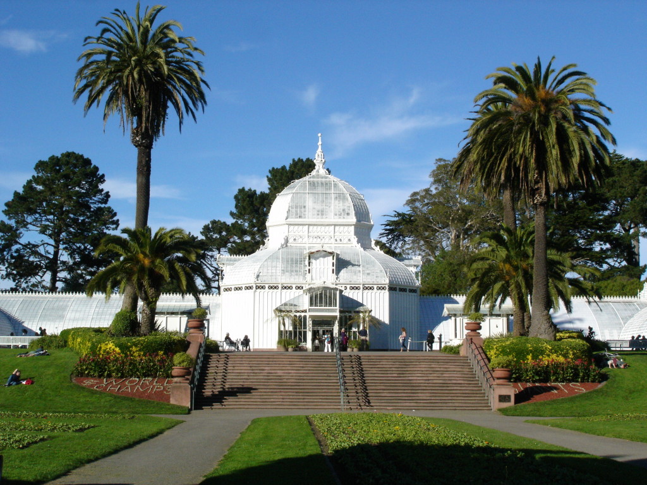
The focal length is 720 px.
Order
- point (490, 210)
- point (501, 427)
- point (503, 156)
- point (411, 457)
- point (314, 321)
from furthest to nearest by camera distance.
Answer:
point (490, 210) → point (314, 321) → point (503, 156) → point (501, 427) → point (411, 457)

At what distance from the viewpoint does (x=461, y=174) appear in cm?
4038

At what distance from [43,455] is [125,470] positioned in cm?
205

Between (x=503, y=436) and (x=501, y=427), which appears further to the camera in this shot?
(x=501, y=427)

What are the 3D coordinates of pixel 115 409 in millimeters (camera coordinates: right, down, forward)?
(-7892, 6335, 27438)

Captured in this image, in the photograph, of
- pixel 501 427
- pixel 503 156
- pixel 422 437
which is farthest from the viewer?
pixel 503 156

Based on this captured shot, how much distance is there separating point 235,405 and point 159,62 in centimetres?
1745

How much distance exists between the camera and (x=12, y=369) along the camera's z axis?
31984mm

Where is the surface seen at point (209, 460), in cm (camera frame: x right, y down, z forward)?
(-246, 469, 1559)

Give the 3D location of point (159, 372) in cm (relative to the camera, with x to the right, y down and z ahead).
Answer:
(-703, 560, 3105)

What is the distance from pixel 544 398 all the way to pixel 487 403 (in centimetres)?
242

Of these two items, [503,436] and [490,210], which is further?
[490,210]

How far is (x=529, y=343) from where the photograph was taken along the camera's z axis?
3206 centimetres

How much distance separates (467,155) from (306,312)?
13.9m

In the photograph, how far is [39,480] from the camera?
12789 mm

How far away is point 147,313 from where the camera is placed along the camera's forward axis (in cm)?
3516

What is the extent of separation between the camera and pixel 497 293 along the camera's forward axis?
118 feet

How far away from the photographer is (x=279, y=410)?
1115 inches

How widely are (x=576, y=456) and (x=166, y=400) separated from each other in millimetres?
18248

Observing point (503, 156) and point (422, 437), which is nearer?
point (422, 437)

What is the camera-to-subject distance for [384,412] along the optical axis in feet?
90.9

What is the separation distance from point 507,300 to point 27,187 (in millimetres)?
47453

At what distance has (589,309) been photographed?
53.2m
